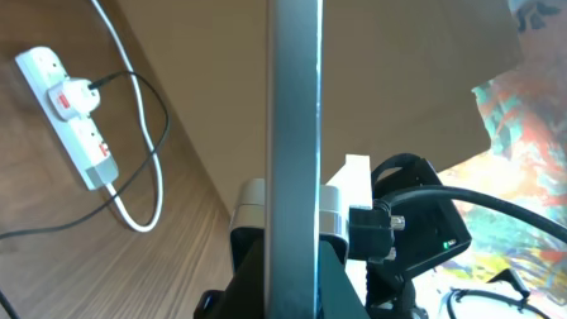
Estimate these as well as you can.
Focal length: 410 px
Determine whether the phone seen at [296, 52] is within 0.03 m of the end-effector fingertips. no
